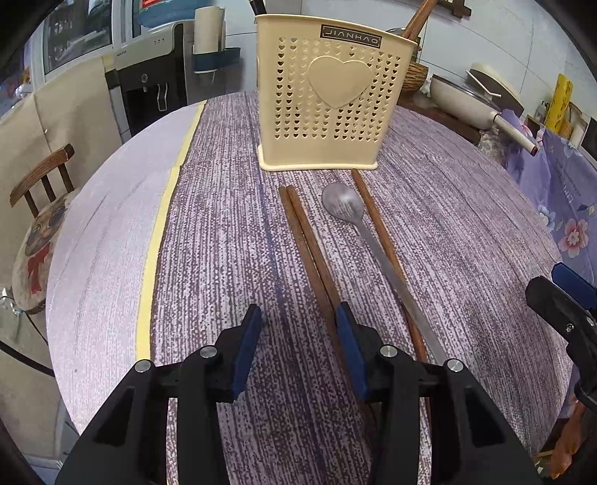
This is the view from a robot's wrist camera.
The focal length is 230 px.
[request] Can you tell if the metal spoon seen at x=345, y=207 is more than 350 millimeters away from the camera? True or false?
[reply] false
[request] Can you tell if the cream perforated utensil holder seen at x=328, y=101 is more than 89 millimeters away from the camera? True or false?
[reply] true
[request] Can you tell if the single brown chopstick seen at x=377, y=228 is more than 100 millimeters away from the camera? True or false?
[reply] true
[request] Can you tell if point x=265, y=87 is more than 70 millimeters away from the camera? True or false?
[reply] true
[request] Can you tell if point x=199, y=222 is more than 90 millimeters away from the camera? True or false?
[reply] true
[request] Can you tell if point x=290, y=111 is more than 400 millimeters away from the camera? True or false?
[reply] false
